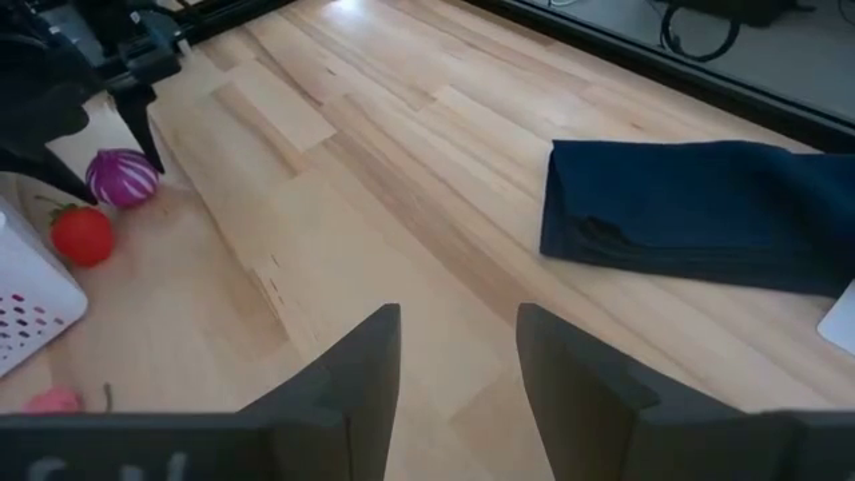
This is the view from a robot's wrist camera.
### my fingertips and the red fruit at (82,231), less than 760 millimeters apart?
Yep

### If the end effector travels 100 millimeters straight along where it's pointed, does it stop short of the basket at (43,298)?
Yep

### Determine the left-right offset of the basket at (43,298) from the fingertips.
Left: 260 millimeters

